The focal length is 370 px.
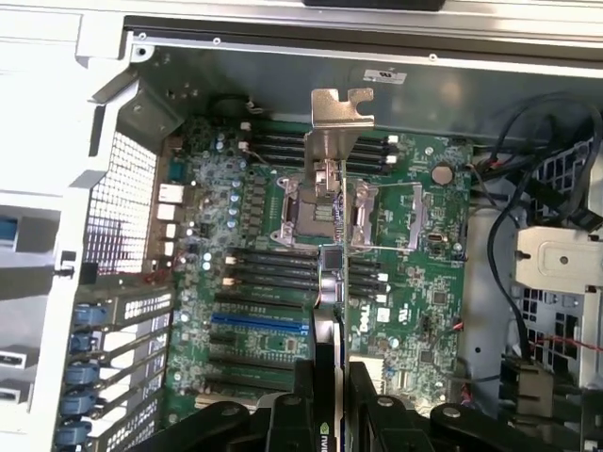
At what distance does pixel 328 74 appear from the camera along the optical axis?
0.273m

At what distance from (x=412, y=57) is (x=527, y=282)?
0.608 feet

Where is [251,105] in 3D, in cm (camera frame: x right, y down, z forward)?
(-4.9, -12.2, 36.2)

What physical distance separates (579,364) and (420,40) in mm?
260

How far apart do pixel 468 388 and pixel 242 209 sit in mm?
284

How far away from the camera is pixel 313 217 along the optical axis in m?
0.374

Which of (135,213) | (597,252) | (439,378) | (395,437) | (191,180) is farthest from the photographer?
(191,180)

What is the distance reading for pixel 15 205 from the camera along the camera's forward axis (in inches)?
16.39

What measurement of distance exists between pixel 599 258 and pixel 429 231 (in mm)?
134

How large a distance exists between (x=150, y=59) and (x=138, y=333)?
216 mm

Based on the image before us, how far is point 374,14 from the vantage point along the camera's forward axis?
0.408 m

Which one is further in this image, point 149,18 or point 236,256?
point 236,256

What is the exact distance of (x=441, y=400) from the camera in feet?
1.151

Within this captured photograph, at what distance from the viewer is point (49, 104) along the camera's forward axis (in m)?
0.421

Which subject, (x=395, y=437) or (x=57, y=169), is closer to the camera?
(x=395, y=437)

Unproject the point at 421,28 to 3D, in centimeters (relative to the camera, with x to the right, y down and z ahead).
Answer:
(13.0, -21.8, 39.7)

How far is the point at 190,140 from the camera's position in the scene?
392 millimetres

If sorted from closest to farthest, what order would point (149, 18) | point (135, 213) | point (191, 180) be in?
point (149, 18) < point (135, 213) < point (191, 180)

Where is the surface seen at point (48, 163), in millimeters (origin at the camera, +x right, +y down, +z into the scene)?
(-287, -76, 417)

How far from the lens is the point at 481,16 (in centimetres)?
39.6

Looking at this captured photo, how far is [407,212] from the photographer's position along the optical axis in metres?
0.368

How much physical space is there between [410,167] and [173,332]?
0.294 meters

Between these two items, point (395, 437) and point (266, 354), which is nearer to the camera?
point (395, 437)
